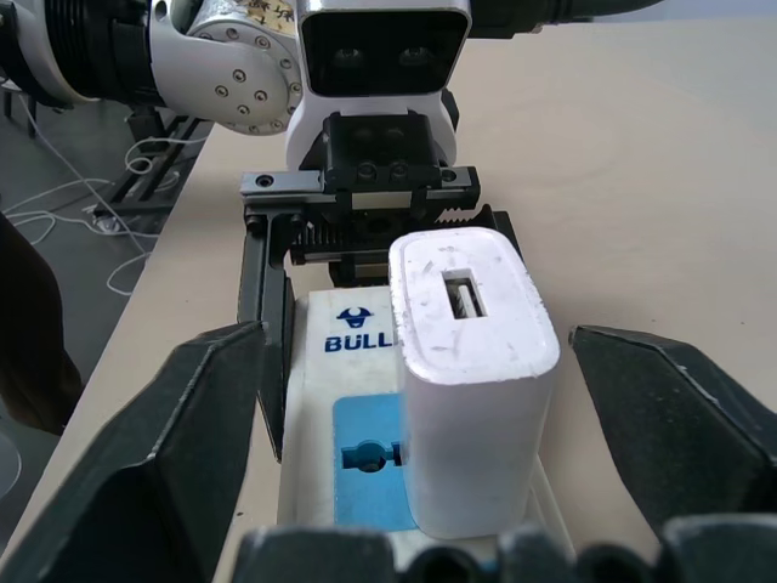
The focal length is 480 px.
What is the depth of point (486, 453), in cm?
8.1
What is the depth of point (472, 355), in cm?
7.4
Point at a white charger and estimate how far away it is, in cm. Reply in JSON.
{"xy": [470, 375], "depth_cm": 7.1}
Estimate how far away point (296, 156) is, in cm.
17.5
